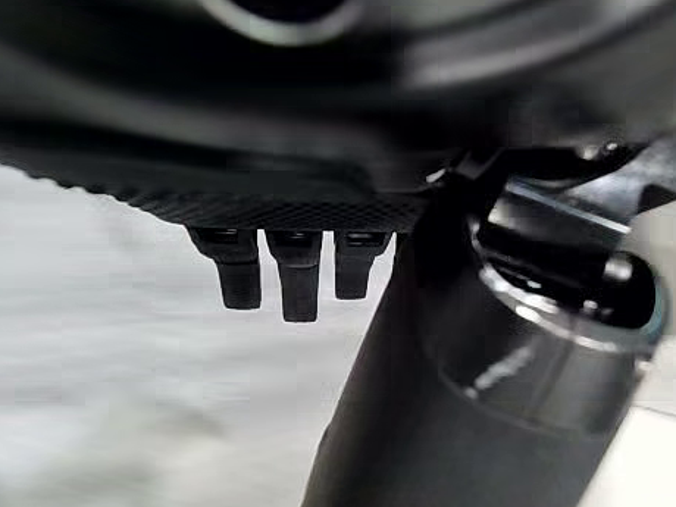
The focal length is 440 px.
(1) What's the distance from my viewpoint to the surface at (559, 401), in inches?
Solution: 2.6 in, roughly.
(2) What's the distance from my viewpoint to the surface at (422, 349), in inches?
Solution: 3.1 in, roughly.
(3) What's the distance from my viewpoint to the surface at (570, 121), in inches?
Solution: 2.4 in, roughly.
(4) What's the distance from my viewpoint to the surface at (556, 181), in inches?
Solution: 2.7 in, roughly.
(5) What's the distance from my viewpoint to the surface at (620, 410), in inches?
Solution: 2.8 in, roughly.
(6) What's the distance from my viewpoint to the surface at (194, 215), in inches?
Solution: 3.5 in, roughly.
